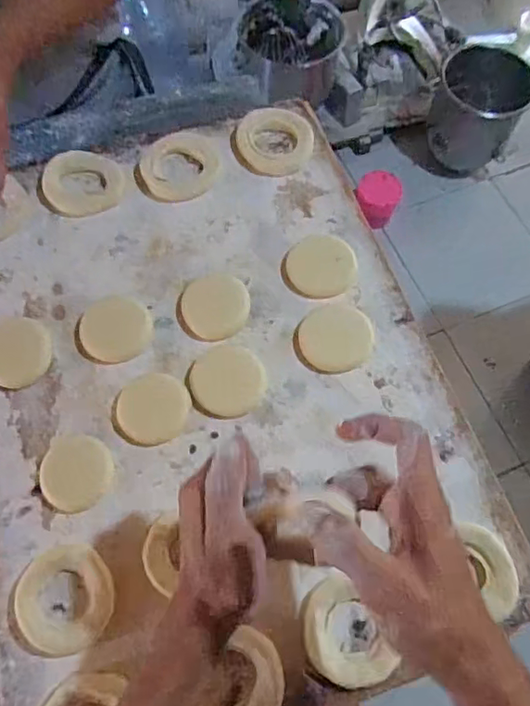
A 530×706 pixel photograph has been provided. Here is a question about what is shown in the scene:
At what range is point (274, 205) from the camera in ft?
1.936

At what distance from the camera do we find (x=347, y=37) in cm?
168.1

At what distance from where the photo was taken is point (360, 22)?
186.7cm

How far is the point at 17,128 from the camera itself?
2.098 ft

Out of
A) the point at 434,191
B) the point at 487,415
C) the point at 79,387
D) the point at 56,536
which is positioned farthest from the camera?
the point at 434,191

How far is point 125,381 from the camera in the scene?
1.671ft

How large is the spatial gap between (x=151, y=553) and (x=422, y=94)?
5.758ft

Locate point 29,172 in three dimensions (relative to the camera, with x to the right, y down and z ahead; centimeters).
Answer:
(-25.1, -19.2, 60.3)

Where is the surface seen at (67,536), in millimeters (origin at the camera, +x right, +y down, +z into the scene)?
(-159, 148, 454)

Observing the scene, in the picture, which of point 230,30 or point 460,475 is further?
point 230,30

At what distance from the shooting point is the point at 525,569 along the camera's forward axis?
44.1 cm

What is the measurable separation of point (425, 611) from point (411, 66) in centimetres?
209.1

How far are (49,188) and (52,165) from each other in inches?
1.18

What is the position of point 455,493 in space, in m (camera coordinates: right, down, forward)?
(0.158, 0.117, 0.470)

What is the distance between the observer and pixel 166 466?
1.556 ft

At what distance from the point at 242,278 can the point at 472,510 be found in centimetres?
29.2

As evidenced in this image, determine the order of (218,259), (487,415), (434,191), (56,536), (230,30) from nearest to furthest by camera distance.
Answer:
1. (56,536)
2. (218,259)
3. (487,415)
4. (230,30)
5. (434,191)

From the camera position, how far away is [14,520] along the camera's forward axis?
0.460 metres

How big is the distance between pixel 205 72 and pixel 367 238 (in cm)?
138.2

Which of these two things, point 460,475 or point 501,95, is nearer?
point 460,475

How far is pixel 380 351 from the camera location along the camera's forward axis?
519 millimetres

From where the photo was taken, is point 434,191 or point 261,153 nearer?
point 261,153

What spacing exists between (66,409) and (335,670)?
30.3 cm
